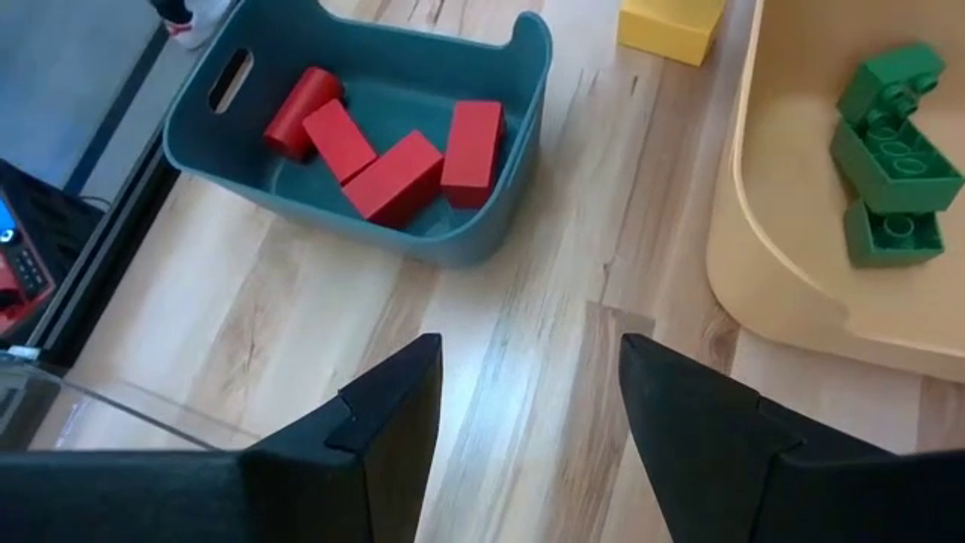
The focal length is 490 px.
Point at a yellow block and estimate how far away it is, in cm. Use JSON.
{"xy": [668, 27], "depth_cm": 31.0}
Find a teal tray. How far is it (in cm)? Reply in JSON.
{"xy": [407, 70], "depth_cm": 33.7}
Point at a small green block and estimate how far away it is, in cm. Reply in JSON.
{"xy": [906, 181], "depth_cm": 22.9}
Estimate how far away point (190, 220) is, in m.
0.353
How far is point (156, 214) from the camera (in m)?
0.358
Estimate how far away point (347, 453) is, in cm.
5.9
